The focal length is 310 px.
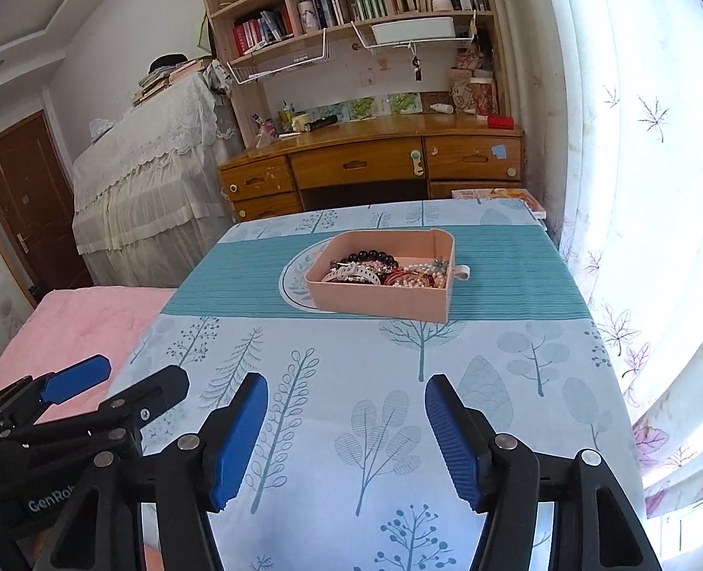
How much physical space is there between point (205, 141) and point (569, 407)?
1519 mm

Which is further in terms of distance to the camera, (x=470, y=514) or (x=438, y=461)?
(x=438, y=461)

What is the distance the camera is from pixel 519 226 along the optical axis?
47.1 centimetres

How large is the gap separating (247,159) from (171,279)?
0.846m

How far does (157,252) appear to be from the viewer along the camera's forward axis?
142.5 centimetres

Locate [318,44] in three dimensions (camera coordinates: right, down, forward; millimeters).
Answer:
(-151, -1169, 1166)

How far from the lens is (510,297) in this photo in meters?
0.348

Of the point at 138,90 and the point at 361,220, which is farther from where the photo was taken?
the point at 138,90

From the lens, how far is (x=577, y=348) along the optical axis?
0.265m

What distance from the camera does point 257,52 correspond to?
1.053 meters

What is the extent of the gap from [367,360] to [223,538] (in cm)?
23.2

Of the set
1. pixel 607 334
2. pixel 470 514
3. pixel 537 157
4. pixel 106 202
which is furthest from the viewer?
pixel 106 202

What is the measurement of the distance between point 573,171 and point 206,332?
83.7 cm

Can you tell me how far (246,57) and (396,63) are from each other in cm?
69.2

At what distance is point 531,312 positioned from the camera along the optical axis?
1.057 feet

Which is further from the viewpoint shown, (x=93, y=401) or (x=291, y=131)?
(x=291, y=131)

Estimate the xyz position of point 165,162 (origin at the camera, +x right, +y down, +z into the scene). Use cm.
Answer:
(-86.5, -59.0, 118.7)

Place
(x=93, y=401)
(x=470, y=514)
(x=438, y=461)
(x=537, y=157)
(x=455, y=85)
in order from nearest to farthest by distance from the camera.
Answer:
(x=470, y=514)
(x=438, y=461)
(x=93, y=401)
(x=537, y=157)
(x=455, y=85)

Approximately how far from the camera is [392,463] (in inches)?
8.87

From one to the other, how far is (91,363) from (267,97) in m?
1.684

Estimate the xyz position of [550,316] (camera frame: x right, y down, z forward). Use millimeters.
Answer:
(232, 33, 308)

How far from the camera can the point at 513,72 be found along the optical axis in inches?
31.65

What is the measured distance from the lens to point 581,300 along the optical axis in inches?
12.35
